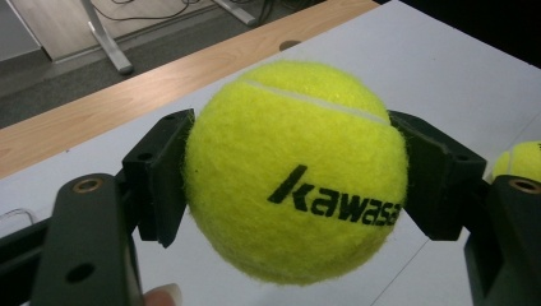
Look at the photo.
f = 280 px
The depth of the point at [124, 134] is 307 mm.
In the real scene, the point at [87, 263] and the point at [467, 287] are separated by 283 mm, point to point.
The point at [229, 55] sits 438 mm from the camera.
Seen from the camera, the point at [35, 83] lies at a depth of 1321 mm.
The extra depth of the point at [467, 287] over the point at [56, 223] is 170 mm.
